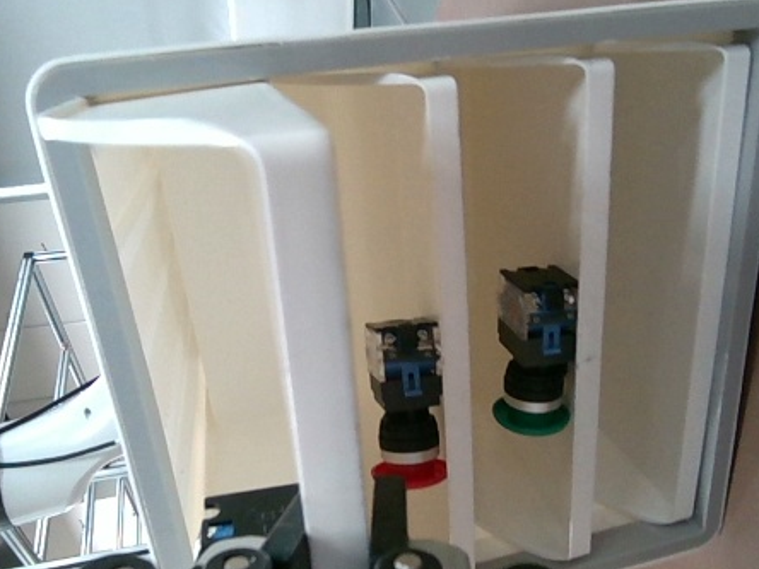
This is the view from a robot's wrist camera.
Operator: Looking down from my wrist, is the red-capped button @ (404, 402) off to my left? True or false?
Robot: False
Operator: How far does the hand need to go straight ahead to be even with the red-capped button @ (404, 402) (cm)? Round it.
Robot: About 14 cm, forward only.
